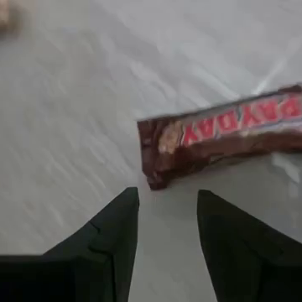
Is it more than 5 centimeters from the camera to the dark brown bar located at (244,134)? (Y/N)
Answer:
Y.
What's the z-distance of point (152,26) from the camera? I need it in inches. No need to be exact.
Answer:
7 inches.
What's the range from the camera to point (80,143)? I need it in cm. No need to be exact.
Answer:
18 centimeters.
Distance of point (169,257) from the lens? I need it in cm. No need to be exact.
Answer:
16 centimeters.
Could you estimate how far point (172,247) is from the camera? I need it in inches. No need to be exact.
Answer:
6 inches.
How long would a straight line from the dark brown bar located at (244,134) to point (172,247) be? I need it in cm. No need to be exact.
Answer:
8 centimeters.
